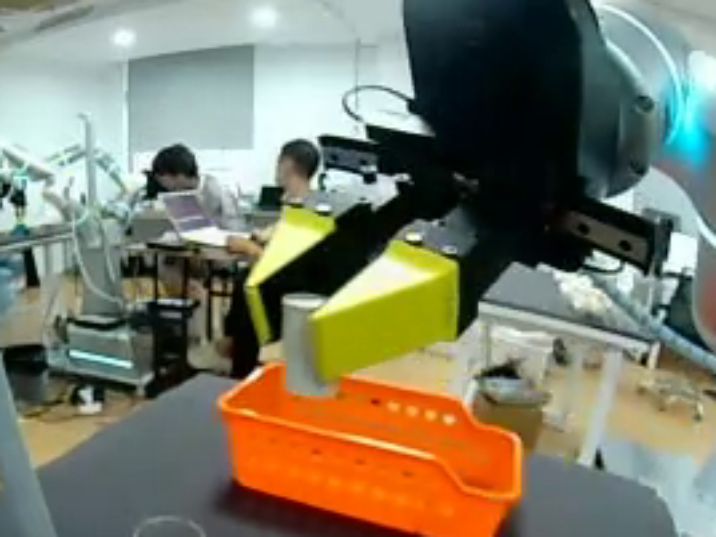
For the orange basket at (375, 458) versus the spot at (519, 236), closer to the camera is the spot at (519, 236).
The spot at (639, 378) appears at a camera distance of 13 ft.
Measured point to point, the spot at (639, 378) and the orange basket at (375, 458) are 14 ft apart.
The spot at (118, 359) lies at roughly 8 ft from the camera.
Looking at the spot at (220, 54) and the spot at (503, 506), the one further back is the spot at (220, 54).
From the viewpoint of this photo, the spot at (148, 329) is 8 ft away.
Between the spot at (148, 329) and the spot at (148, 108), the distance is 14 ft.
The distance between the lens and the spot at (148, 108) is 20 ft.
